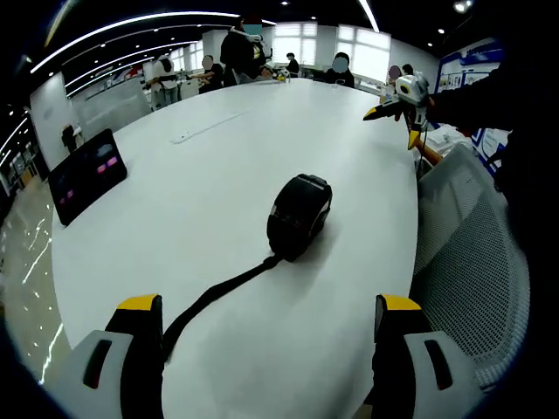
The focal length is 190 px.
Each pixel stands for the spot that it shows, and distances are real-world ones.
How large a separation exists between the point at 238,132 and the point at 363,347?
536 millimetres

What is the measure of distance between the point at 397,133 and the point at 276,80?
4.232ft

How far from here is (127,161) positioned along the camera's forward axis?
1.283ft

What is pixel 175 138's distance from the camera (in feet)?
1.535

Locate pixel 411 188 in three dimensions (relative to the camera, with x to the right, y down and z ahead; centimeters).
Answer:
(31.1, -5.6, 33.6)

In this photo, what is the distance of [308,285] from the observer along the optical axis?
196mm

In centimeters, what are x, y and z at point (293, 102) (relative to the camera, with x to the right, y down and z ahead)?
(8.6, -50.9, 74.5)

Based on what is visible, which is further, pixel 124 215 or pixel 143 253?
pixel 124 215

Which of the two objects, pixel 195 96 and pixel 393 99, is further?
pixel 195 96

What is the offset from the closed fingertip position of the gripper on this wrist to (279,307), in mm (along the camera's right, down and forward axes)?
(0, 42, 62)

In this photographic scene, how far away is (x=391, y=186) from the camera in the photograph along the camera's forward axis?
1.095 feet

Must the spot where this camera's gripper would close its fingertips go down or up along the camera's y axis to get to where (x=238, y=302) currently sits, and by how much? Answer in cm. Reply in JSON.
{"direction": "down", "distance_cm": 3.8}

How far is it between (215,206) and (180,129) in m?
0.425

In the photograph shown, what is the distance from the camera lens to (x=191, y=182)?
1.046 feet

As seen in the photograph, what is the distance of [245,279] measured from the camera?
0.195 m

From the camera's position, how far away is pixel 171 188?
308 mm

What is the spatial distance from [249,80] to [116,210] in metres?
1.458

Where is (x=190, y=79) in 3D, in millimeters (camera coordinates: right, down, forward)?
(-1580, -2482, 2525)

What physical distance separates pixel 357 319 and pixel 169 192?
0.353 metres

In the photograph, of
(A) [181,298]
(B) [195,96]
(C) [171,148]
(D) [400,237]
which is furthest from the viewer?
(B) [195,96]

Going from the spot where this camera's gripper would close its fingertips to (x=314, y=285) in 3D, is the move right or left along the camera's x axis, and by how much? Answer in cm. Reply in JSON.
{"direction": "right", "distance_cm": 4.0}

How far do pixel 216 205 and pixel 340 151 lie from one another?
319mm

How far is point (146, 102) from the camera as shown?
77.4 centimetres

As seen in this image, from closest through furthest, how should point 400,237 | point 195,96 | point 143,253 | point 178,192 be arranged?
point 143,253, point 400,237, point 178,192, point 195,96

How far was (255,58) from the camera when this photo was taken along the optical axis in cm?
113.9

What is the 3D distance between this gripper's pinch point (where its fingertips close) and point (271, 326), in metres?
0.075

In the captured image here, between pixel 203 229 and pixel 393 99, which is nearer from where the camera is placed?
pixel 203 229
